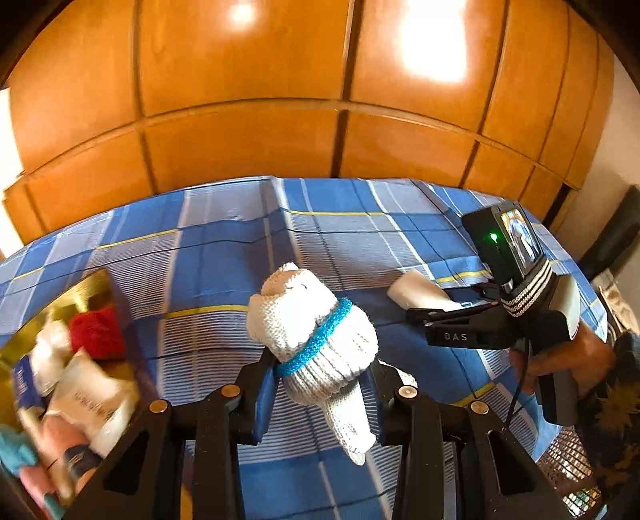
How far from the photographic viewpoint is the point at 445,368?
0.218m

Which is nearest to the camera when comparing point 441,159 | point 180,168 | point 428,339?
point 428,339

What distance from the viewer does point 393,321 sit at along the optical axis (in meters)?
0.253

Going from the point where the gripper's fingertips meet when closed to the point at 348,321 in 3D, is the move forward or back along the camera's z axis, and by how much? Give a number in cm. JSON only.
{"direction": "back", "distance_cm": 2.6}

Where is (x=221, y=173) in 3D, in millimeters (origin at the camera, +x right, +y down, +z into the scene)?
(-189, -207, 419)

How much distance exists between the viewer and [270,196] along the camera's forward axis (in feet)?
1.247

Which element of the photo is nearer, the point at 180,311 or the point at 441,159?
the point at 180,311

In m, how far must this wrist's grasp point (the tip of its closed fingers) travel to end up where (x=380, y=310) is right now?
0.147

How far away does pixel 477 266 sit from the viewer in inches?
13.41

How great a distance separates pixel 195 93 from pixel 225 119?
0.258ft

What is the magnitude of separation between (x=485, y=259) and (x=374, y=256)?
18.5 cm

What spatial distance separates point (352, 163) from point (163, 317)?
1.476ft

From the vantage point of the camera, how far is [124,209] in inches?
13.59

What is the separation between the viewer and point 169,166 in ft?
1.215

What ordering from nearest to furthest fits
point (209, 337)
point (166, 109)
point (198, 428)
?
point (198, 428)
point (209, 337)
point (166, 109)

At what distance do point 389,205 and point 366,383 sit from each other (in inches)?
15.38

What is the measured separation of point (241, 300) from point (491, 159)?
0.741 metres

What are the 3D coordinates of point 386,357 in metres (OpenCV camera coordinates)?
(0.065, 0.075, 0.222)

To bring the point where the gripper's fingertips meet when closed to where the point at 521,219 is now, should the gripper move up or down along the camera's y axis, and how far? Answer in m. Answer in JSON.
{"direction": "up", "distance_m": 0.084}

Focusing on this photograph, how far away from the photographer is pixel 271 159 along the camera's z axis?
42.8cm

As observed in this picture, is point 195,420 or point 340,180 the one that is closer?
point 195,420

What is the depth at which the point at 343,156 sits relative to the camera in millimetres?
461

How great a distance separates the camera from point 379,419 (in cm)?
6.9

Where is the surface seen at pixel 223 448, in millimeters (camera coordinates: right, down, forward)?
(-25, 44, 49)

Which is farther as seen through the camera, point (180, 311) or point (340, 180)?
point (340, 180)

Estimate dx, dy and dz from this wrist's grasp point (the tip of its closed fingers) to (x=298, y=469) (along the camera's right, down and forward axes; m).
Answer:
(-0.015, 0.113, 0.019)

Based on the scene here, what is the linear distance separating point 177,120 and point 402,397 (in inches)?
19.17
